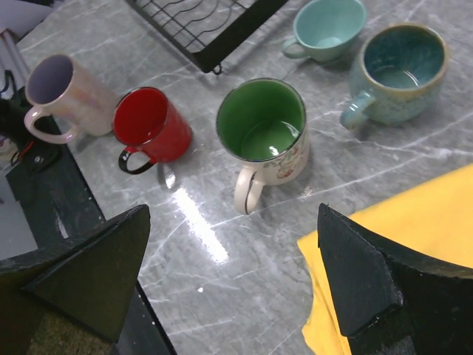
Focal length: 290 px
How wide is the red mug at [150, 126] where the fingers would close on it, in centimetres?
Close to 9.0 centimetres.

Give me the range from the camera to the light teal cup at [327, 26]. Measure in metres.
Looks like 0.429 metres.

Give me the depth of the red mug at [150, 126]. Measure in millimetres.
458 millimetres or so.

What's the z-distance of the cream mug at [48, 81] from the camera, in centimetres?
Estimated at 43.8 centimetres.

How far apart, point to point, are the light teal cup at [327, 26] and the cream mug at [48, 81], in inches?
approx 17.0 inches

